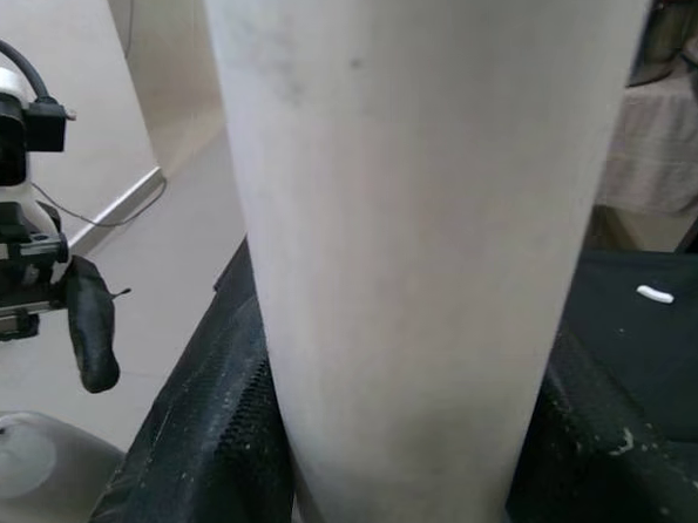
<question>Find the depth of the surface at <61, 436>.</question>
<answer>It's about 38.0 centimetres away.</answer>
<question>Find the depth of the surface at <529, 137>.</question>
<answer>It's about 4.4 centimetres away.</answer>
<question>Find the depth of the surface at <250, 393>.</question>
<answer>It's about 6.1 centimetres away.</answer>
